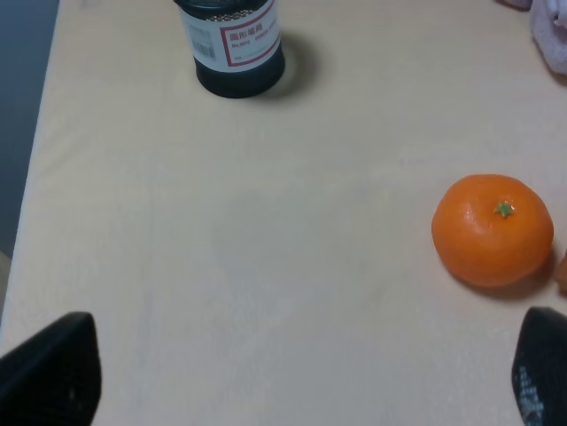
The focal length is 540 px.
- Is the spot at (x=420, y=75) more remote from the camera than the spot at (x=422, y=248)?
- yes
- nearer the camera? the spot at (x=168, y=170) or the spot at (x=511, y=187)
- the spot at (x=511, y=187)
- Guess how far the spot at (x=443, y=227) is from the lens.
- 13.9 in
- Which of these is closer to the viewer: the spot at (x=238, y=284) or the spot at (x=58, y=196)?
- the spot at (x=238, y=284)
- Estimate, in the real 3D scene, the distance from the spot at (x=422, y=248) to the spot at (x=511, y=187).
- 3.0 in
